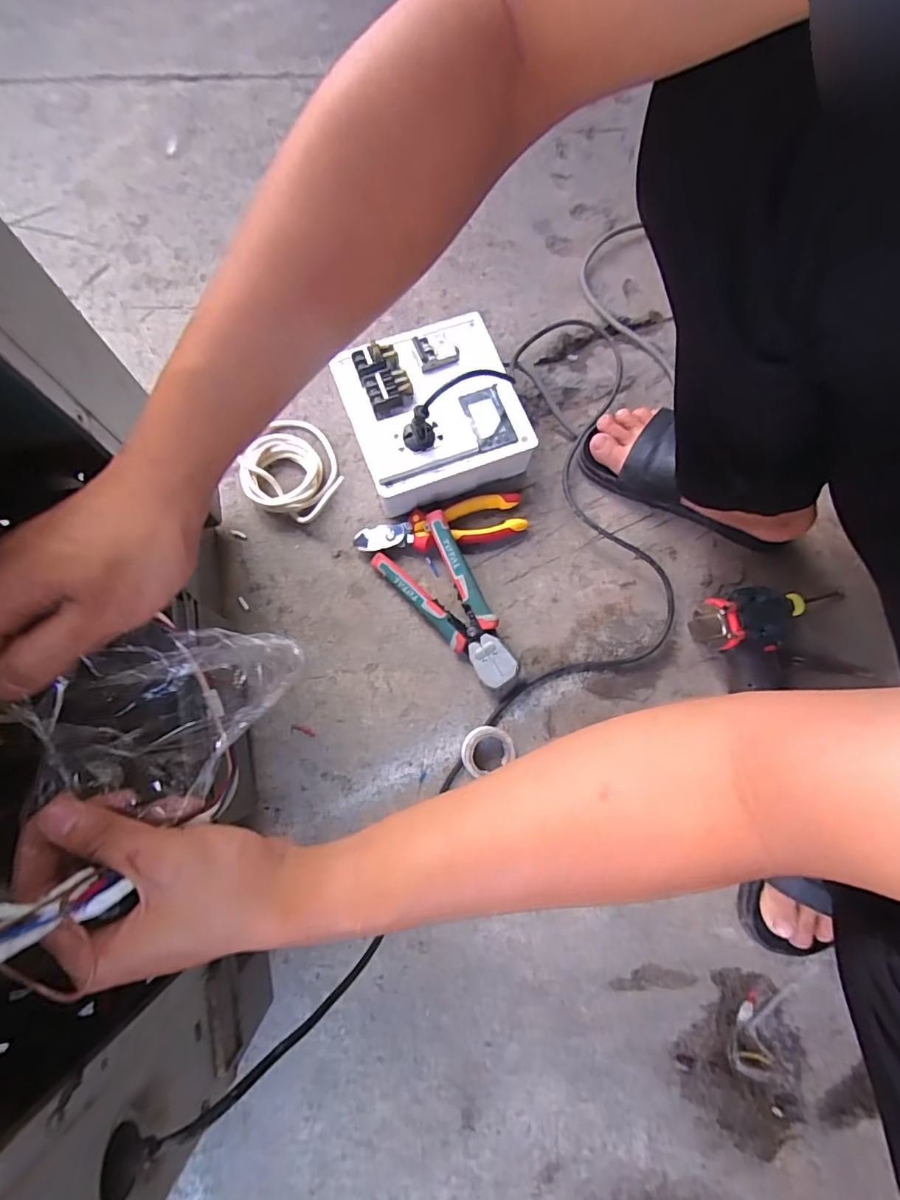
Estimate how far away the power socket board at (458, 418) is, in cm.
60.3
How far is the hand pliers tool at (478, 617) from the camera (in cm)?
58.1
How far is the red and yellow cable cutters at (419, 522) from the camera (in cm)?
60.9
